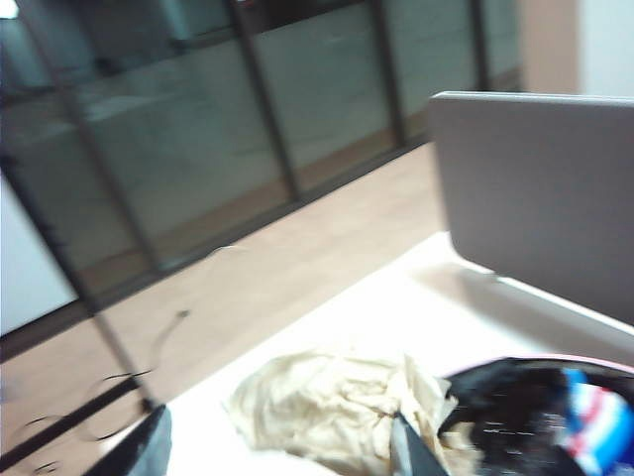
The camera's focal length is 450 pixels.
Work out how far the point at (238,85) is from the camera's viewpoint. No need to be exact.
2.8 m
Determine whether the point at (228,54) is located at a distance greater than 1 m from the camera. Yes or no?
yes
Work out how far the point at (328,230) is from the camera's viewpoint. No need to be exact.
2.8 m
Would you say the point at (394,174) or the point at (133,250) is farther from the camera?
the point at (394,174)
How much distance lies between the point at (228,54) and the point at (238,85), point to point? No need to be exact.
0.2 m
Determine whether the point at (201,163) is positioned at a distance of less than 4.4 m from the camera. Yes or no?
yes
